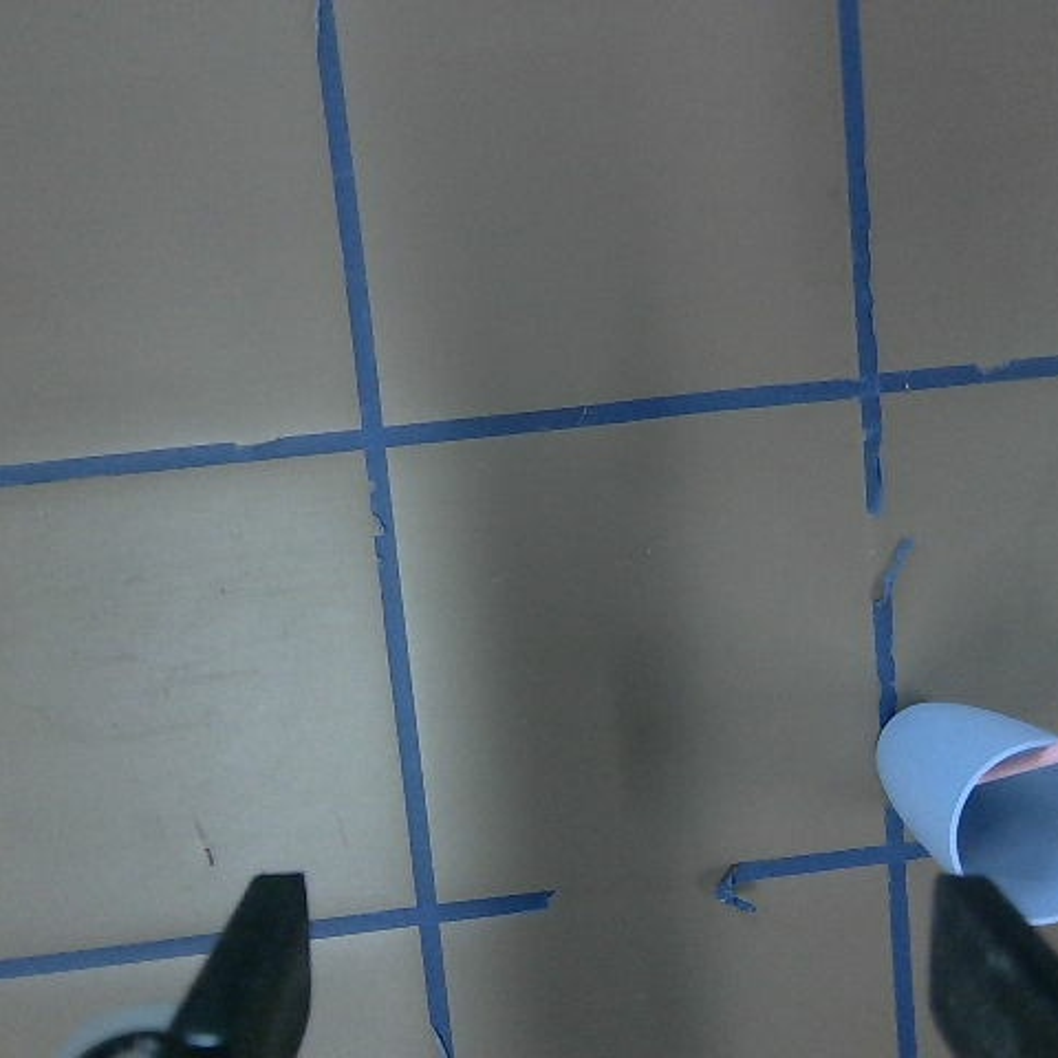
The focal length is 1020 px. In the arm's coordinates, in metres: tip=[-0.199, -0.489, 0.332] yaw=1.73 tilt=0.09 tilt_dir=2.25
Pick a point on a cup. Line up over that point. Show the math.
Cup: at (1048, 832)
Going straight down, the gripper lands at: (512, 605)
Error right in the picture ~ 0.236 m
Error up in the picture ~ -0.104 m
Picture right, in the arm's axes = (cos(yaw), sin(yaw)) = (cos(1.73), sin(1.73)) = (-0.159, 0.987)
Picture up, in the arm's axes = (-sin(yaw), cos(yaw)) = (-0.987, -0.159)
Move = error right * picture right + error up * picture up = 0.236 * (-0.159, 0.987) + (-0.104) * (-0.987, -0.159) = (0.065, 0.249) m
New position = tip + move = (-0.199, -0.489) + (0.065, 0.249) = (-0.134, -0.240) m
Distance to move = sqrt(0.065**2 + 0.249**2) = 0.257 m
Already lined up (within 0.02 m)? 0.257 >= 0.02, so no
